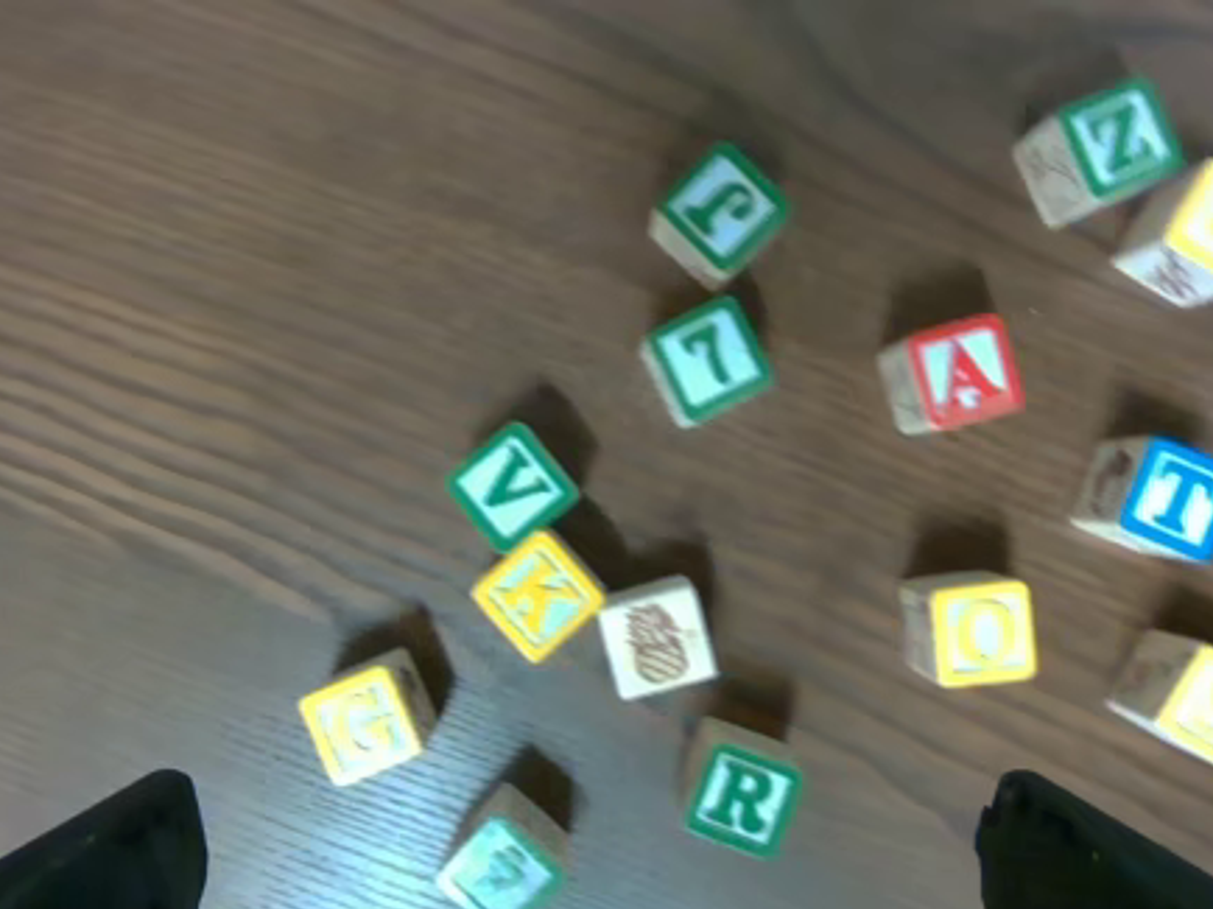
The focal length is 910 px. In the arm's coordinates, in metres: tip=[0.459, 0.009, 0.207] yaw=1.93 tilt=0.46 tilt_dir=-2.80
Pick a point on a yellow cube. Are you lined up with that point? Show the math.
Yellow cube: pixel (538, 597)
Spot straight below the gripper: (576, 619)
Offset right in the image: about -0.011 m
Offset up in the image: about 0.006 m
Image right, in the arm's axes = (cos(yaw), sin(yaw)) = (cos(1.93), sin(1.93)) = (-0.352, 0.936)
Image up, in the arm's axes = (-sin(yaw), cos(yaw)) = (-0.936, -0.352)
Move = offset right * image right + offset up * image up = -0.011 * (-0.352, 0.936) + 0.006 * (-0.936, -0.352) = (-0.002, -0.012) m
Target = tip + move = (0.459, 0.009) + (-0.002, -0.012) = (0.457, -0.003) m
Length of the move = sqrt((-0.002)^2 + (-0.012)^2) = 0.012 m
Lined up (within 0.02 m)? 0.012 < 0.02, so yes
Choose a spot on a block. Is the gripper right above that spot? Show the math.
Block: pixel (1208, 227)
Spot straight below the gripper: (576, 619)
Offset right in the image: about 0.191 m
Offset up in the image: about 0.119 m
Image right, in the arm's axes = (cos(yaw), sin(yaw)) = (cos(1.93), sin(1.93)) = (-0.352, 0.936)
Image up, in the arm's axes = (-sin(yaw), cos(yaw)) = (-0.936, -0.352)
Move = offset right * image right + offset up * image up = 0.191 * (-0.352, 0.936) + 0.119 * (-0.936, -0.352) = (-0.179, 0.137) m
Target = tip + move = (0.459, 0.009) + (-0.179, 0.137) = (0.280, 0.146) m
Length of the move = sqrt((-0.179)^2 + 0.137^2) = 0.225 m
Lined up (within 0.02 m)? 0.225 >= 0.02, so no
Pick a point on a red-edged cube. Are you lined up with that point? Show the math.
Red-edged cube: pixel (948, 367)
Spot straight below the gripper: (576, 619)
Offset right in the image: about 0.113 m
Offset up in the image: about 0.077 m
Image right, in the arm's axes = (cos(yaw), sin(yaw)) = (cos(1.93), sin(1.93)) = (-0.352, 0.936)
Image up, in the arm's axes = (-sin(yaw), cos(yaw)) = (-0.936, -0.352)
Move = offset right * image right + offset up * image up = 0.113 * (-0.352, 0.936) + 0.077 * (-0.936, -0.352) = (-0.112, 0.079) m
Target = tip + move = (0.459, 0.009) + (-0.112, 0.079) = (0.347, 0.088) m
Length of the move = sqrt((-0.112)^2 + 0.079^2) = 0.137 m
Lined up (within 0.02 m)? 0.137 >= 0.02, so no
